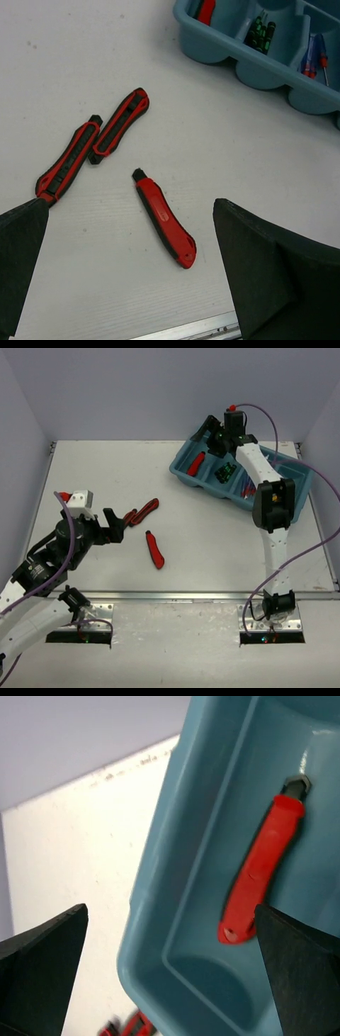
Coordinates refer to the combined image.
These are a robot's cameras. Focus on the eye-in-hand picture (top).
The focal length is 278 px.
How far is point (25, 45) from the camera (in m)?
0.446
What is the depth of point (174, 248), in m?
0.384
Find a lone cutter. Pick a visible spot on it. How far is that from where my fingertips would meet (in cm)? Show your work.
Where the fingertips would meet: at (129, 204), depth: about 14.9 cm
Lone cutter: at (164, 226), depth: about 39.0 cm
Ahead = object depth - fingertip depth = 39.0 - 14.9 = 24.1 cm
Right of the fingertips: about 3.9 cm
Down from the fingertips: about 5.8 cm
Distance = sqrt(ahead^2 + right^2 + down^2) = sqrt(24.1^2 + 3.9^2 + 5.8^2) = 25.1 cm
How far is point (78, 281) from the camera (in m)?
0.358
